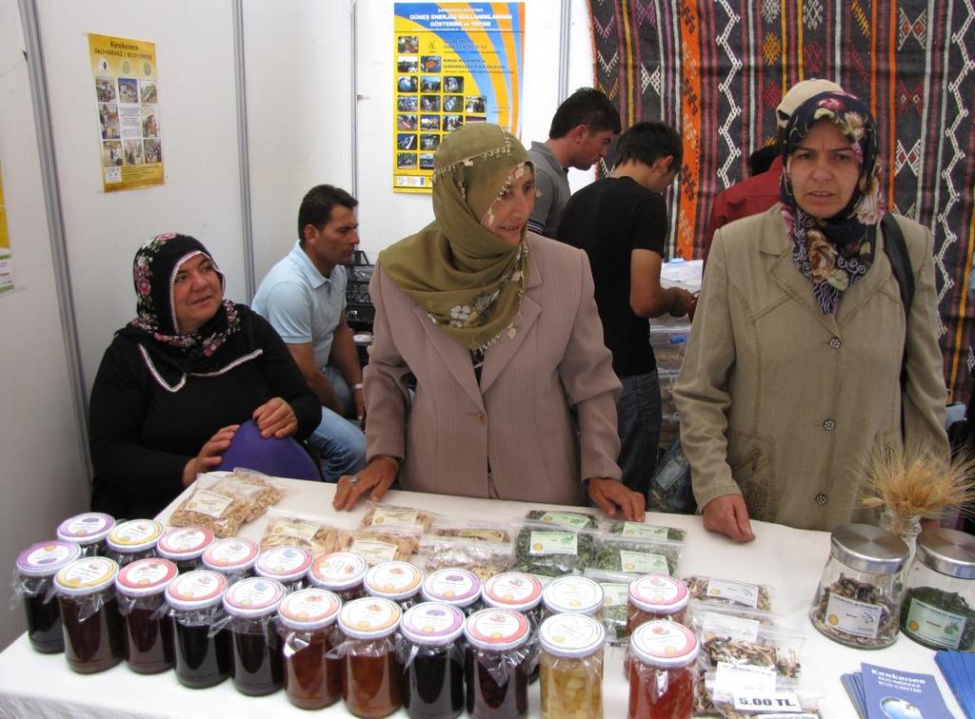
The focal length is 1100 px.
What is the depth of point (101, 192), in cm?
263.9
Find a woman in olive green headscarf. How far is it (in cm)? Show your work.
Position in the image: (489, 351)
Opposite edges: (460, 128), (507, 496)
Apparent size = sqrt((507 - 460)^2 + (496 - 128)^2) = 371 px
Actual size: about 67.5 cm
Depth = focal length * actual size / apparent size = 1100 * 67.5 / 371 = 200.1 cm
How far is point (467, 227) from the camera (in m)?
1.919
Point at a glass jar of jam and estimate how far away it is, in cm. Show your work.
Position in the image: (310, 647)
Opposite edges: (308, 589), (314, 709)
Apparent size = sqrt((314 - 308)^2 + (709 - 589)^2) = 120 px
Actual size: about 16.1 cm
Depth = focal length * actual size / apparent size = 1100 * 16.1 / 120 = 147.6 cm
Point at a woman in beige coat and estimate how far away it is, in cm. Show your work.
Position in the image: (810, 342)
Opposite edges: (752, 536), (853, 101)
Apparent size = sqrt((853 - 752)^2 + (536 - 101)^2) = 447 px
Actual size: about 77.2 cm
Depth = focal length * actual size / apparent size = 1100 * 77.2 / 447 = 190.0 cm
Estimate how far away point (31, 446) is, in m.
2.397
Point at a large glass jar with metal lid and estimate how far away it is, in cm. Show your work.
Position in the image: (861, 588)
Opposite edges: (852, 646), (870, 524)
Apparent size = sqrt((870 - 852)^2 + (646 - 524)^2) = 123 px
Actual size: about 17.6 cm
Depth = focal length * actual size / apparent size = 1100 * 17.6 / 123 = 157.4 cm
